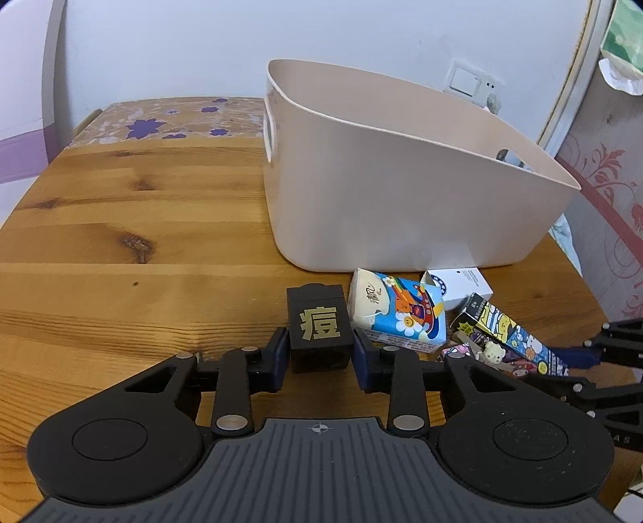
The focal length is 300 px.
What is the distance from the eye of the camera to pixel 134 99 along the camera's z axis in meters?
0.426

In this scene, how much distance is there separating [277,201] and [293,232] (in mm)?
24

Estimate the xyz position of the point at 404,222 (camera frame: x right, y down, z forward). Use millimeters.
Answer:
(52, -25, 178)

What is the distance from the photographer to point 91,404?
0.055 meters

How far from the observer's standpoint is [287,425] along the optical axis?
0.060 meters

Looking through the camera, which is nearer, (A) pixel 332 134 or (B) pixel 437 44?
(A) pixel 332 134

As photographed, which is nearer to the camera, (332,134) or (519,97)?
(332,134)

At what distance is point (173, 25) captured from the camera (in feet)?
1.132

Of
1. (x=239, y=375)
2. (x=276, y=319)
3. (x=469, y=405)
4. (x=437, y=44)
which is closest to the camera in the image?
(x=469, y=405)

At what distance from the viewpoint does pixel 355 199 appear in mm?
159

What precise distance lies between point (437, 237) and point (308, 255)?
8.9cm

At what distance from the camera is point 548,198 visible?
185 mm

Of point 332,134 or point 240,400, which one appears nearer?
point 240,400

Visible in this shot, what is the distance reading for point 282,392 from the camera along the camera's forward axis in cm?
15.4

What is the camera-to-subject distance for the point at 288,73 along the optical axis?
10.03 inches

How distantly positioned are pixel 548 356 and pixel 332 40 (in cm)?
56.1

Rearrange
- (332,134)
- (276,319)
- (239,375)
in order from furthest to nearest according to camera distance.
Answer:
(276,319) → (332,134) → (239,375)

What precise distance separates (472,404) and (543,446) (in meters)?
0.023

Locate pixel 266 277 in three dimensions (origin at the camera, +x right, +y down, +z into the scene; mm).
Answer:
(-38, 10, 209)

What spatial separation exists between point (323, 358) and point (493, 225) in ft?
0.522

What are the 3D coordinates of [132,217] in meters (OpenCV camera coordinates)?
(-0.164, -0.040, 0.221)

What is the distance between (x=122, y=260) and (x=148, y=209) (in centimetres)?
6.1

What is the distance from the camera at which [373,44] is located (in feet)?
1.458
